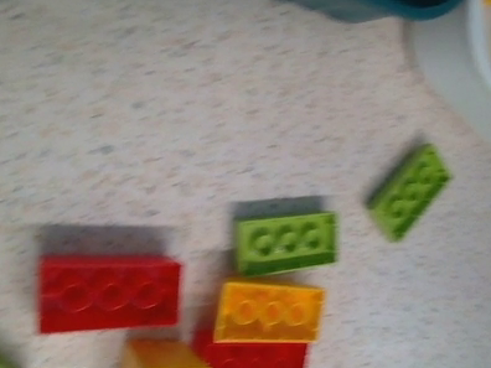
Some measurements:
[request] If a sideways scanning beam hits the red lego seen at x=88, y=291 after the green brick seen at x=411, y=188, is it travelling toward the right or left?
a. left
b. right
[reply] a
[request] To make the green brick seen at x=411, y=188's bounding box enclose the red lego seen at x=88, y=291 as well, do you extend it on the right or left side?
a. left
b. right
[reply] a
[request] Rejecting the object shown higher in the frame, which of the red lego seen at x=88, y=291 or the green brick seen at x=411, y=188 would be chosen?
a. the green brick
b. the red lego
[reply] b
